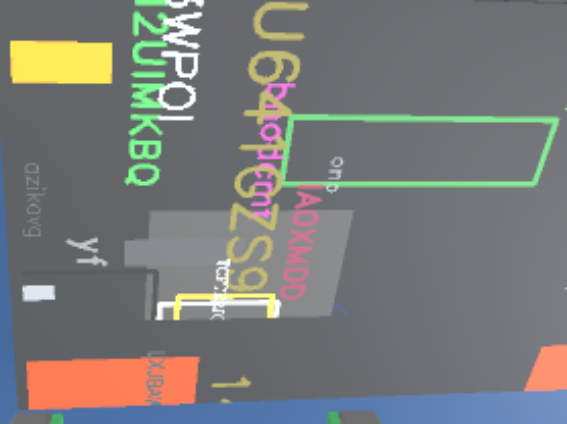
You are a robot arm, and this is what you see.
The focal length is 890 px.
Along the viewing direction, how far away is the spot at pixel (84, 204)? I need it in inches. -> 10.7
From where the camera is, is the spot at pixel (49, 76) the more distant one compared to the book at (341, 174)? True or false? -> false
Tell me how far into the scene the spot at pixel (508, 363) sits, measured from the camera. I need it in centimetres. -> 34.9
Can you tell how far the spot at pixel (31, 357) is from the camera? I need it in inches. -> 11.8
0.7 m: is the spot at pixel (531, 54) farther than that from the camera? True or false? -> false
